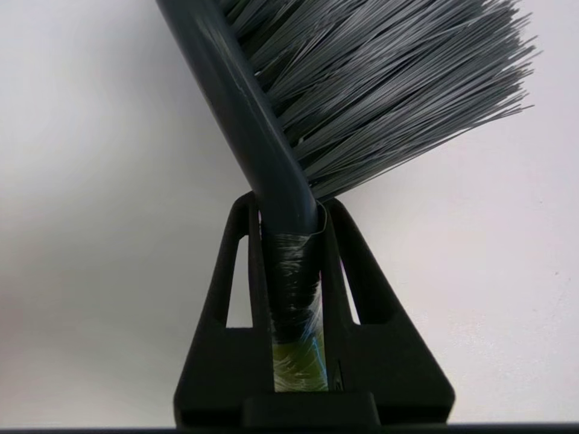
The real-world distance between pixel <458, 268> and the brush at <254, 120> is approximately 0.136 m.
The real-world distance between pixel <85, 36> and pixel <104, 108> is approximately 0.046 m.
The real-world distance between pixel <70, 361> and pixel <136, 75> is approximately 0.158 m.
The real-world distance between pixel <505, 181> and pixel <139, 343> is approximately 0.204 m.
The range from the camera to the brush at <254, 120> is 0.118 m.
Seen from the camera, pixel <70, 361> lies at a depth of 0.191 m.
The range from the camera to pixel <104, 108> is 0.208 m.
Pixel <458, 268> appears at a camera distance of 0.199 m.
